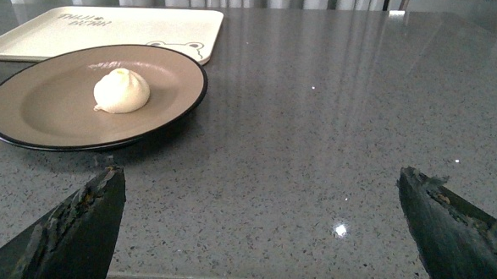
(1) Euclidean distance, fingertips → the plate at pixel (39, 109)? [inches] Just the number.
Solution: 12.9
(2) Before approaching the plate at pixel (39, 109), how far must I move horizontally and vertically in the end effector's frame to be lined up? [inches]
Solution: 8.1 left; 4.5 down
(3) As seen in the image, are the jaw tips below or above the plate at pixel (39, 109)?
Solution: below
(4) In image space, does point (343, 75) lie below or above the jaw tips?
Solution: above
